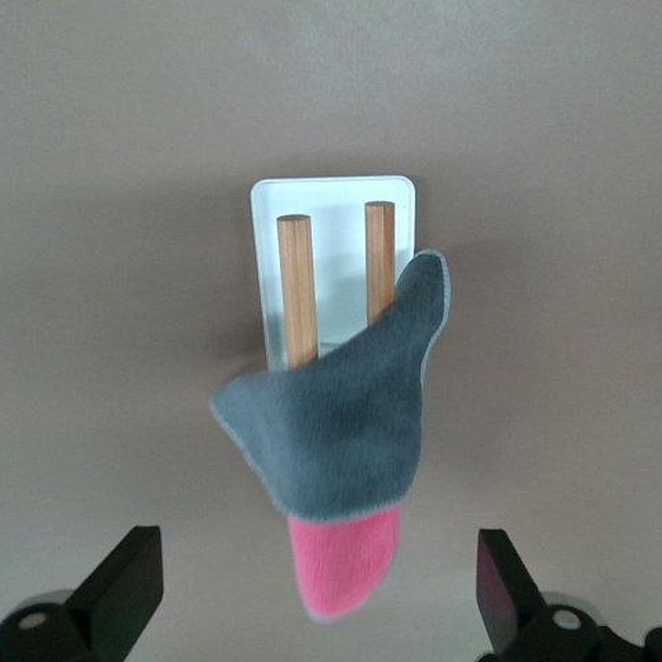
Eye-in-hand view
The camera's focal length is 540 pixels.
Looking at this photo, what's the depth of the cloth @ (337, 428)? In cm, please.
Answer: 26.6 cm
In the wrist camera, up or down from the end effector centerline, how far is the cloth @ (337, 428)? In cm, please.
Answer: 0.8 cm up
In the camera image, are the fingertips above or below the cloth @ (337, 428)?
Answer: below
